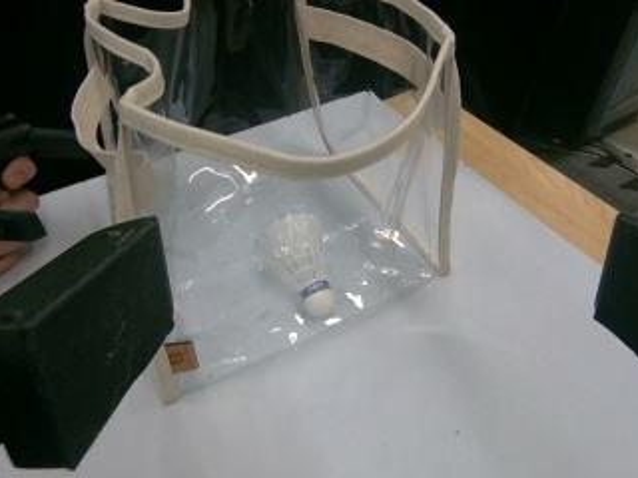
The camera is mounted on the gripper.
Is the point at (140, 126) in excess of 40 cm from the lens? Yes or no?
No.
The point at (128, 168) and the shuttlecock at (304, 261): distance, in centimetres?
19.7 cm
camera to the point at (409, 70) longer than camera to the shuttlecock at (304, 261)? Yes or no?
No.
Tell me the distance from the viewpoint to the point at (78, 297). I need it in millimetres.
Its depth is about 64 mm.
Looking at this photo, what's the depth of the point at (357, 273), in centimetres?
About 38.4 cm.
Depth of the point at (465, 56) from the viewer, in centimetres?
The depth is 143.4 cm.
